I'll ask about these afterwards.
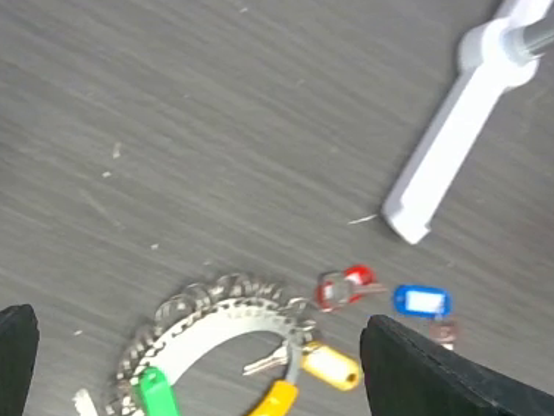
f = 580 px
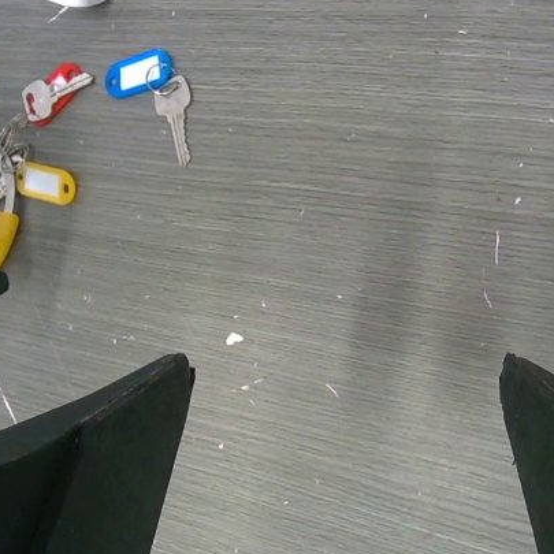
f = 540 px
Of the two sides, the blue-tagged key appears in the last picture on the left.
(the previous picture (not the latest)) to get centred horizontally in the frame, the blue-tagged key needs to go left.
